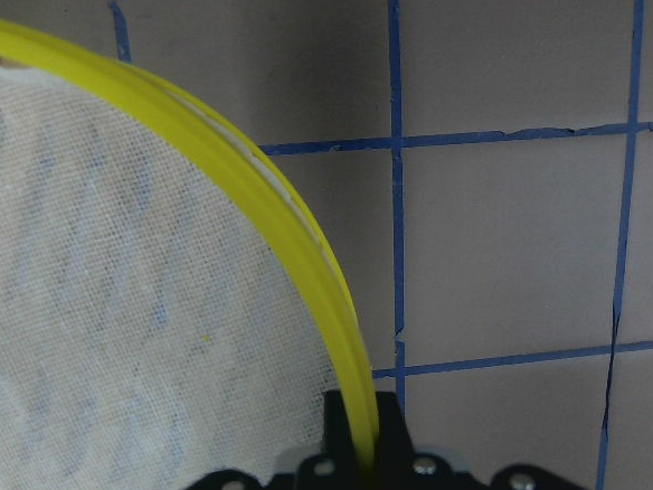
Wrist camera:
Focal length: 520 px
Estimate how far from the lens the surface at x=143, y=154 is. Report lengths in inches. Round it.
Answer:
5in.
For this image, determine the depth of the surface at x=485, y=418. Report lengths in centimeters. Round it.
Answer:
57cm.
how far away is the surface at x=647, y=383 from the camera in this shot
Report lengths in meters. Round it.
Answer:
0.58m.
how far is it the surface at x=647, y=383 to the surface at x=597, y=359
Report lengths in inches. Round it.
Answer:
3in.
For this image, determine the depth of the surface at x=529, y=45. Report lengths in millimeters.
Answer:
476mm.
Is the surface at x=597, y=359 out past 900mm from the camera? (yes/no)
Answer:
No.
